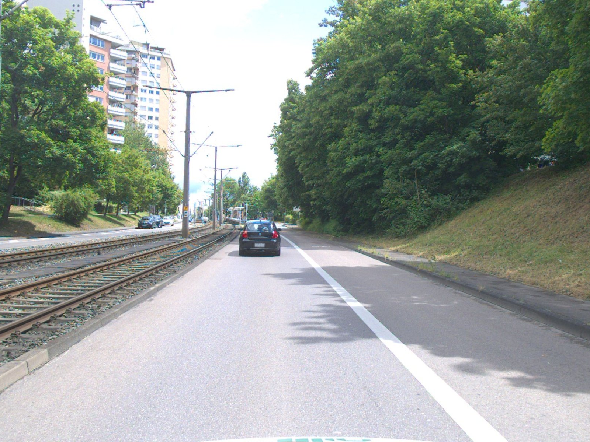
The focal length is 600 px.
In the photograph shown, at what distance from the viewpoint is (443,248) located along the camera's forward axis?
23.4 metres

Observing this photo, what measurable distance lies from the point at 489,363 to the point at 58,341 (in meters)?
4.85

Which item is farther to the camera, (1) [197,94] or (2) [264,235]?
(1) [197,94]

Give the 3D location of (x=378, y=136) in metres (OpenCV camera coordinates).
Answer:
(5.18, -4.99, 36.76)

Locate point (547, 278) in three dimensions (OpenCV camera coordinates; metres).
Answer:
(5.55, 1.20, 13.11)

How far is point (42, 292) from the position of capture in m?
11.9

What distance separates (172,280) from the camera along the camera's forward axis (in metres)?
14.0

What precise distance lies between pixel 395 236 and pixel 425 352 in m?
27.4

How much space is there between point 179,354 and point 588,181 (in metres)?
19.5

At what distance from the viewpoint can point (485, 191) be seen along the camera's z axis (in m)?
31.5

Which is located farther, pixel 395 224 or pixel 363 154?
pixel 363 154

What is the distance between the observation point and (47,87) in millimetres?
41981

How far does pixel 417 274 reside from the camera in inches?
677

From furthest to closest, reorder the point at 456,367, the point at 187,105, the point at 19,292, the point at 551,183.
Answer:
the point at 187,105
the point at 551,183
the point at 19,292
the point at 456,367

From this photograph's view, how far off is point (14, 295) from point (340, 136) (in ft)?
118

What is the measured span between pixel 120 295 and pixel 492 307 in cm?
703

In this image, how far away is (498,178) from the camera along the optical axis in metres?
31.8

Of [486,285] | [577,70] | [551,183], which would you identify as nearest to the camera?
[486,285]

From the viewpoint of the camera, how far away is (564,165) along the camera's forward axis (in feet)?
85.7

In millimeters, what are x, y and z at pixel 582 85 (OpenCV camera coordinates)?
(8707, -3907, 18032)

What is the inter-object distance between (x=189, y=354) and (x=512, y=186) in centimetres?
2587

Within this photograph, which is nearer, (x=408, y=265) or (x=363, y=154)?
(x=408, y=265)

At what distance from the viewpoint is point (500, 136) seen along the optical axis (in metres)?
28.3
